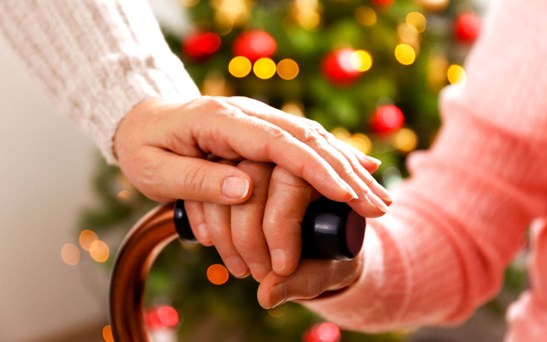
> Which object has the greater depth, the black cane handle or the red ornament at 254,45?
the red ornament
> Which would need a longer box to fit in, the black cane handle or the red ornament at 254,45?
the black cane handle
